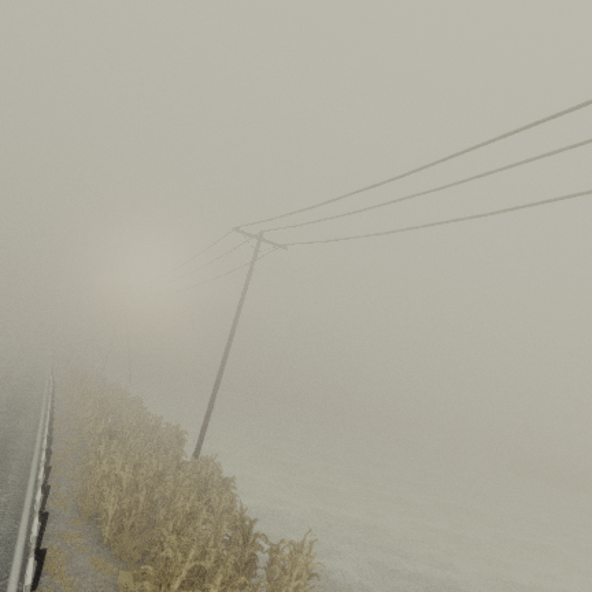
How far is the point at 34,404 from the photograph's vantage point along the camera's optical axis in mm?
26957

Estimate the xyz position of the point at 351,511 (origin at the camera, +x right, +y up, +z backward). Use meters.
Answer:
(2.66, -11.09, -22.71)

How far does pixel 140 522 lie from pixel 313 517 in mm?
9737

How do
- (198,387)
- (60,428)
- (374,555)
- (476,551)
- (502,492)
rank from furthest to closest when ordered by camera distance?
(198,387), (502,492), (60,428), (476,551), (374,555)

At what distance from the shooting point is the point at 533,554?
76.9ft

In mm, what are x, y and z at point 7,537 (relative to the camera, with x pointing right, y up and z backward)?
(-7381, -6207, -10421)

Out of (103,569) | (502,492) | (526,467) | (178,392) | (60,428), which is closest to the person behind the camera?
(103,569)

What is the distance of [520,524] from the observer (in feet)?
97.8

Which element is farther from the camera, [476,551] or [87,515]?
[476,551]

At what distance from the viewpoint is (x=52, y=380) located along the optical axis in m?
34.8

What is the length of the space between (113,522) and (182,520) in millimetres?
2043

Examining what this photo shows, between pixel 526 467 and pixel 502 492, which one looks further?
pixel 526 467

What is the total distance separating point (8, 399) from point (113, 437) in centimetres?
1321

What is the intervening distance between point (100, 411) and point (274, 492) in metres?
10.7

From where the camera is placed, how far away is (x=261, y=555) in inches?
564
